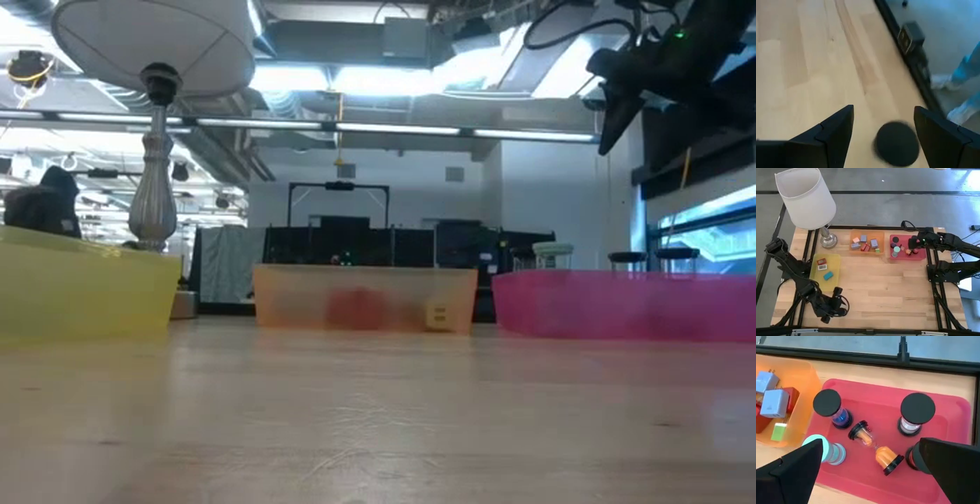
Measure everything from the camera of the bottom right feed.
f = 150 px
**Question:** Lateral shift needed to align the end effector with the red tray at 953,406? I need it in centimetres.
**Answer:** 15.2 centimetres to the right, more or less.

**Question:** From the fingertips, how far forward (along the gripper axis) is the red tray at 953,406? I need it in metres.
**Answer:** About 0.156 metres, forward only.

